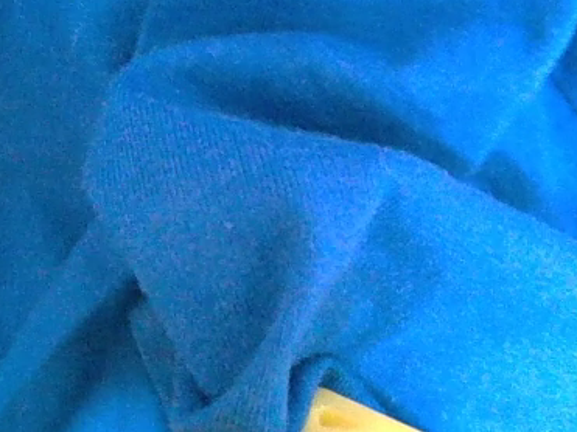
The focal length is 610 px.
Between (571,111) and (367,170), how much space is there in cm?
5.0

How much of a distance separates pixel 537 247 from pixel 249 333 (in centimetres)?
5.2

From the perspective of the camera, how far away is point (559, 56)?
100mm

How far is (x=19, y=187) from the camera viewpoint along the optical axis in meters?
0.098

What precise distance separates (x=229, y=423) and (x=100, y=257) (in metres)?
0.038

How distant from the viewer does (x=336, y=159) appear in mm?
86

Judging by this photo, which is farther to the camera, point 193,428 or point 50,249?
point 50,249

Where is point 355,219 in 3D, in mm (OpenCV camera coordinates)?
(9, 1, 86)

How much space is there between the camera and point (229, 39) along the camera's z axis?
0.303ft

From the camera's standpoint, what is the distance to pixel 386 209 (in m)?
0.092

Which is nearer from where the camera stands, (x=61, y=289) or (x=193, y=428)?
(x=193, y=428)

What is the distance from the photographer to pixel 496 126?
0.100m

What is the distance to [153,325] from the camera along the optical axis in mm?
94

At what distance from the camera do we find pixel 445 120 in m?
0.096

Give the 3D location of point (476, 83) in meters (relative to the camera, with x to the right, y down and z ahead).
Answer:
(0.030, -0.021, 0.096)

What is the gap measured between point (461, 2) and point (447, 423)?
7.0 cm

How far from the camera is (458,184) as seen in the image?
99 mm

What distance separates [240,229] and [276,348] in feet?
0.054

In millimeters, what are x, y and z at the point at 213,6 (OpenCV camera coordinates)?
(-12, -33, 95)

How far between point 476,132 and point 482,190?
0.014 metres

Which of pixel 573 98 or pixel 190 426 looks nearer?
pixel 190 426
